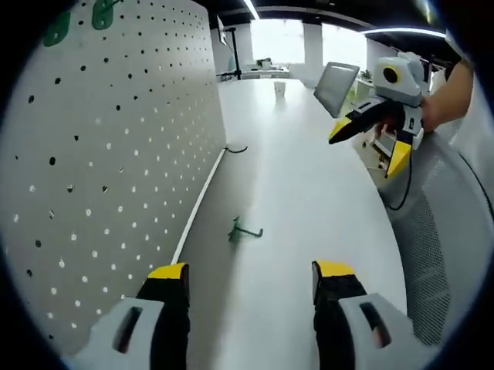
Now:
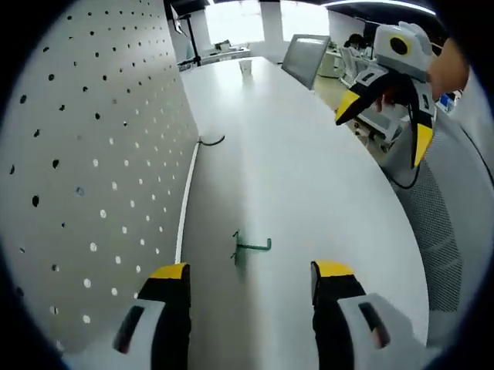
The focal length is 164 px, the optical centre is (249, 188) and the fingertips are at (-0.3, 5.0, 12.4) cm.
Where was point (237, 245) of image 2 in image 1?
[235, 227]
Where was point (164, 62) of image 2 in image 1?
[202, 68]
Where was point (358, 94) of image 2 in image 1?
[351, 119]
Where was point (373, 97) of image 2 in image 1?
[369, 124]
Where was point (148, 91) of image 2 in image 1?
[183, 91]
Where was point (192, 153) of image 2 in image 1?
[216, 158]
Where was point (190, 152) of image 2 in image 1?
[216, 154]
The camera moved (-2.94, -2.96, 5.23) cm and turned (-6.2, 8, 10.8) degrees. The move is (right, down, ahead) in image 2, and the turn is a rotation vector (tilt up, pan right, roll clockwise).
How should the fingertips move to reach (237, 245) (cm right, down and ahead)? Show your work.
In image 1: (235, 227)
Lens distortion: small
With the camera's turn undone = (235, 227) rotated by (6.2, -8, -10.8) degrees = (218, 213)
Disparity in y = 213 − 245 = -32 px
Pixels from centre = 213 − 188 = 25 px
Depth = (focal length × move down − pixels from centre × move ahead) / disparity = (164 × (-2.96) − 25 × 5.23) / (-32) = (-485.44 − 130.75) / (-32) = -616.19 / (-32) = 19.3 cm
Right of the camera ≈ -1.4 cm
Down from the camera ≈ 7.0 cm
From the fingertips = (right, down, depth) − fingertips = (-1.4, 7.0, 19.3) − (-0.3, 5.0, 12.4) = (-1.1, 2.0, 6.9) cm
Is that point where the fingertips would close? no
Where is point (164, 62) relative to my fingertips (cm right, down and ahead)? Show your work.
In image 1: (202, 68)
Lens distortion: too large to triangulate
Depth by eye ≈ 16.3 cm
Right of the camera ≈ -12.6 cm
Down from the camera ≈ -18.6 cm
From the fingertips = (right, down, depth) − fingertips = (-12.6, -18.6, 16.3) − (-0.3, 5.0, 12.4) = (-12.3, -23.6, 3.9) cm
Is that point where the fingertips would close? no
